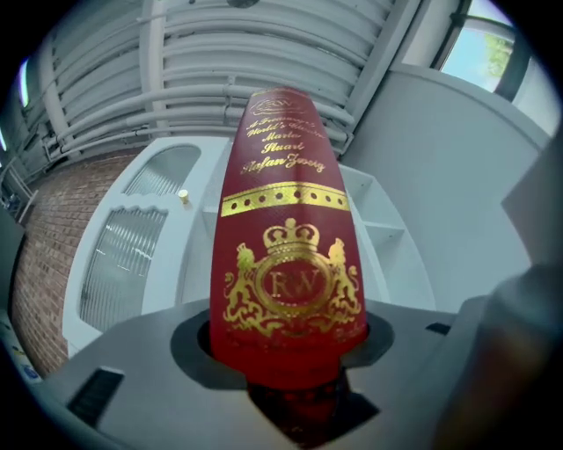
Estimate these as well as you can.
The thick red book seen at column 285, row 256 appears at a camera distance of 0.054m.
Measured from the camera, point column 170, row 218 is 0.199m away.
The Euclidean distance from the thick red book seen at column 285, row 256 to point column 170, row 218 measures 0.251m.
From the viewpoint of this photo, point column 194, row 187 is 0.250m away.
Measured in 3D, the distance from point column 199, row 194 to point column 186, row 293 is 0.186m.
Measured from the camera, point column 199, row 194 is 0.242m away.
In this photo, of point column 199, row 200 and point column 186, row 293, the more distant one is point column 199, row 200.
